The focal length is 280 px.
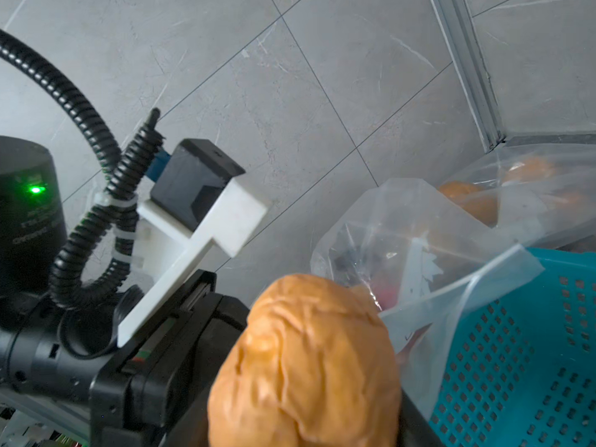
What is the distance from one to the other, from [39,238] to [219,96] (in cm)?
41.0

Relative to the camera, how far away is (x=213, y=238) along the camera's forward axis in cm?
11.7

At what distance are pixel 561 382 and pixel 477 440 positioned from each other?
287 millimetres

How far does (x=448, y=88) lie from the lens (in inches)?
22.97

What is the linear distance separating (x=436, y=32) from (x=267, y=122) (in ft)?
1.229

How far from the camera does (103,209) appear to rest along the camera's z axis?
0.117 meters

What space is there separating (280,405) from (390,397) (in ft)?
0.089

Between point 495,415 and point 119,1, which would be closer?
point 495,415

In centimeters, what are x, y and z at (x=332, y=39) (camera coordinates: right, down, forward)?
(6.3, -30.9, 51.2)

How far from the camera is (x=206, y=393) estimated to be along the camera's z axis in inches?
3.08

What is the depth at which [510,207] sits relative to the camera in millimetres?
333

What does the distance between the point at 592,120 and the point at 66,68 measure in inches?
32.96

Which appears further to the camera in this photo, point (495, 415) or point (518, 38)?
point (518, 38)

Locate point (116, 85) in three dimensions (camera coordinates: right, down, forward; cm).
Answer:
(-28.2, -20.0, 45.5)

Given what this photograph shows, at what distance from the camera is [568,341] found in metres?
0.244

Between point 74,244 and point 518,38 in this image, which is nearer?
point 74,244

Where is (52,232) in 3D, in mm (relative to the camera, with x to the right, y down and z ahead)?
(-124, 5, 147)

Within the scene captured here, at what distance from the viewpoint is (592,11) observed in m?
0.380

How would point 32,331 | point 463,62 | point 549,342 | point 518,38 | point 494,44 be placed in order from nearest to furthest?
point 32,331 < point 549,342 < point 518,38 < point 494,44 < point 463,62

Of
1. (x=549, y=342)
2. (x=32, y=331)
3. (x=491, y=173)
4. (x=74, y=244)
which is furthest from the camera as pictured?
(x=491, y=173)

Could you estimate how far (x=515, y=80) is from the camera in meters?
0.524

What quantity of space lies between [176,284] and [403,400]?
0.328ft

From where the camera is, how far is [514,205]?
12.98 inches
